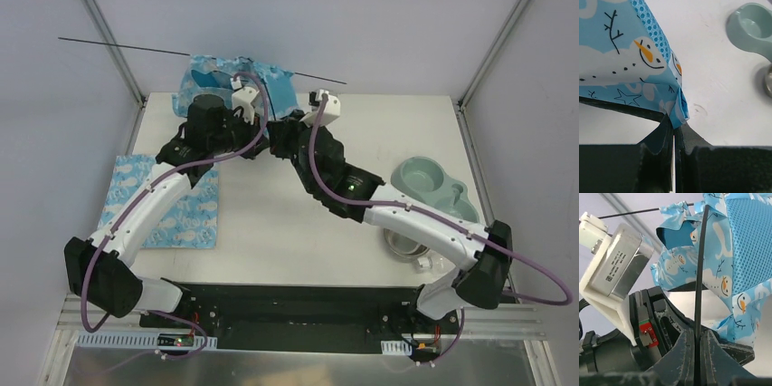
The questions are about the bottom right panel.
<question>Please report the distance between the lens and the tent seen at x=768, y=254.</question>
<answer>222 mm.</answer>
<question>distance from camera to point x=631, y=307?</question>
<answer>182 mm.</answer>
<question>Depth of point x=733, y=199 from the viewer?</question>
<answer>232 mm.</answer>
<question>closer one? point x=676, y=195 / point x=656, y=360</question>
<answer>Point x=656, y=360.</answer>
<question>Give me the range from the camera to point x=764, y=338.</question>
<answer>489 mm.</answer>
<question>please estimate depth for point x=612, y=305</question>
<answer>143 mm.</answer>
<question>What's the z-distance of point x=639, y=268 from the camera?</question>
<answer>145 mm.</answer>
